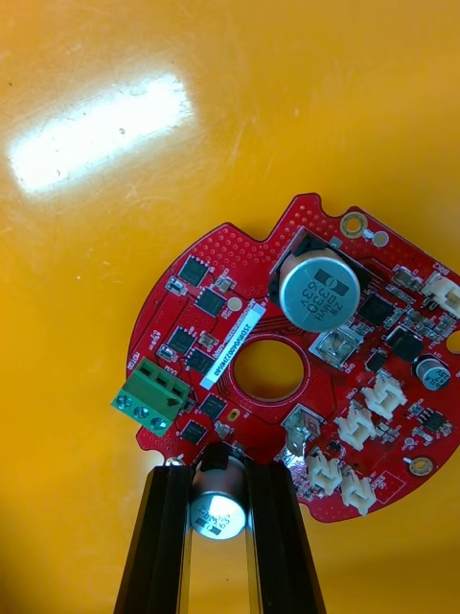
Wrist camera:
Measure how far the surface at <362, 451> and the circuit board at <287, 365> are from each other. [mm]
About 31 millimeters

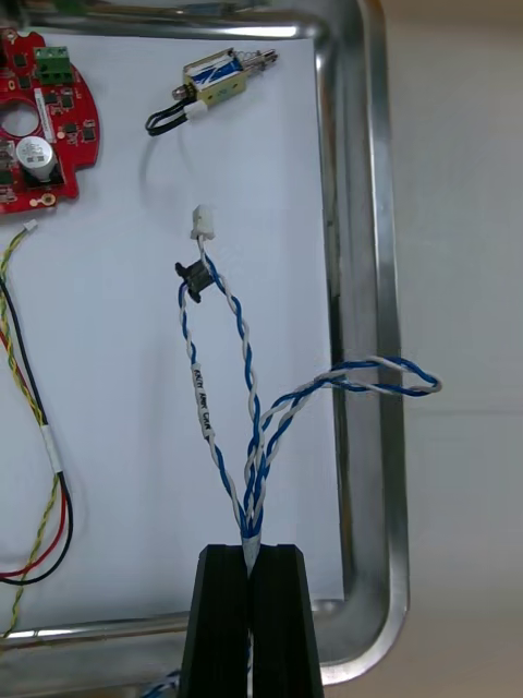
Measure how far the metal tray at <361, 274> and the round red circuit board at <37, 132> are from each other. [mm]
About 174 millimeters

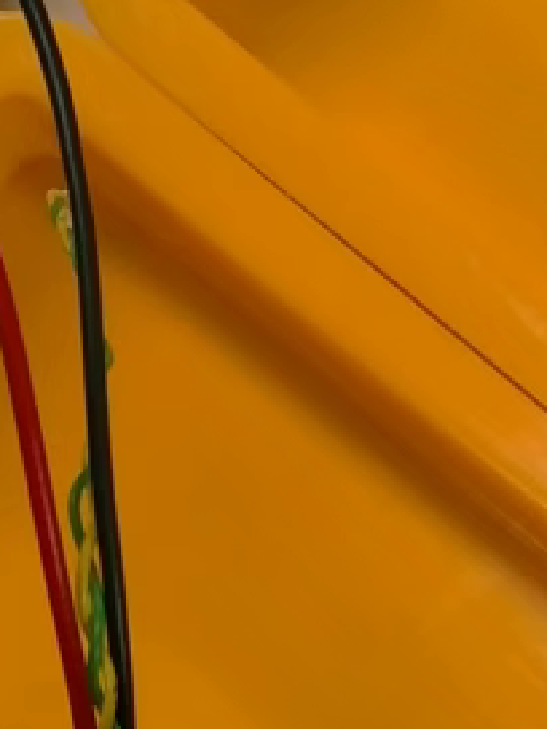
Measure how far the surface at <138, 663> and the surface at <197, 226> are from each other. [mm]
About 129 millimeters

